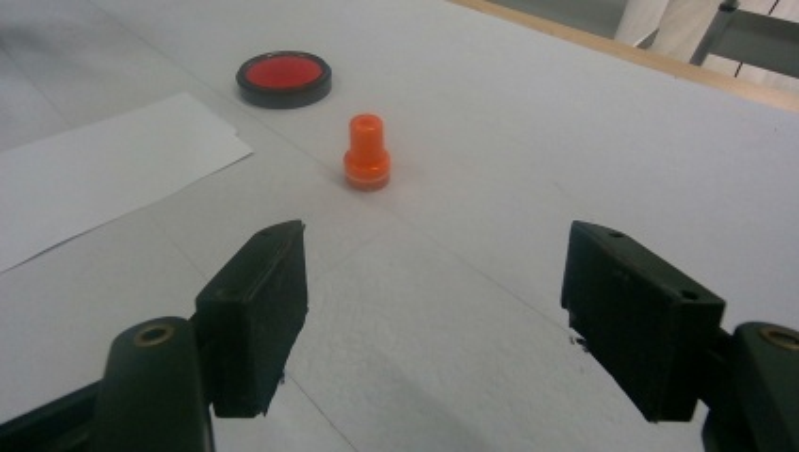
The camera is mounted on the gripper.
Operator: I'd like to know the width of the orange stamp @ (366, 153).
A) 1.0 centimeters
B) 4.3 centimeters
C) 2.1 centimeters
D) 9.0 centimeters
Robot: C
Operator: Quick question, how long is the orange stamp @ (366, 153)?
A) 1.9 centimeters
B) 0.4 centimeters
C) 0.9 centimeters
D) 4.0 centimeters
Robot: D
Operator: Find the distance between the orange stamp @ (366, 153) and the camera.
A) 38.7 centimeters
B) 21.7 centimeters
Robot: B
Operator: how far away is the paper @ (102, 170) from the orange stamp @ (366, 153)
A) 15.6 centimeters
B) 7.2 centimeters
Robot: A
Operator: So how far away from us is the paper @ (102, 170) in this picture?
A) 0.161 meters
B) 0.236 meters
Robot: B
